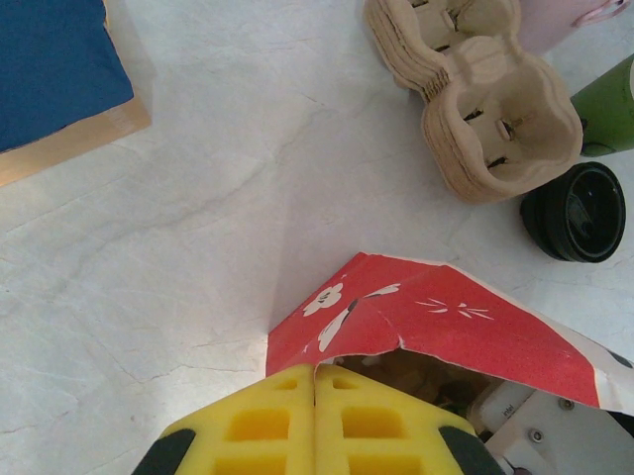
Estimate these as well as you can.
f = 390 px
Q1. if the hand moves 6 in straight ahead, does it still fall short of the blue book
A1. yes

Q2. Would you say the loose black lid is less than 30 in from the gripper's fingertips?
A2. yes

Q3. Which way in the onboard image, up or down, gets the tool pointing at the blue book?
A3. Up, in the image.

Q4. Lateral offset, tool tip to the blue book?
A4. About 7.5 in to the left.

